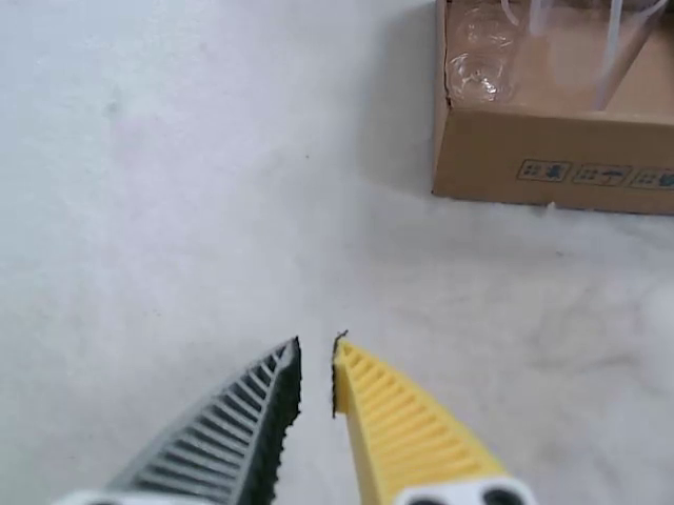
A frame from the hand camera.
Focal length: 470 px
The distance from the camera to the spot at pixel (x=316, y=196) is 22.5cm.
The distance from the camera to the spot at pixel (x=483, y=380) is 17.5cm.
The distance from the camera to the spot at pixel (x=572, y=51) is 25.0cm.
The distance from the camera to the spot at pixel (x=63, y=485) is 16.6cm.
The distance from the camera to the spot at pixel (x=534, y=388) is 17.3cm.
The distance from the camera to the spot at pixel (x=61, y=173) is 24.1cm.
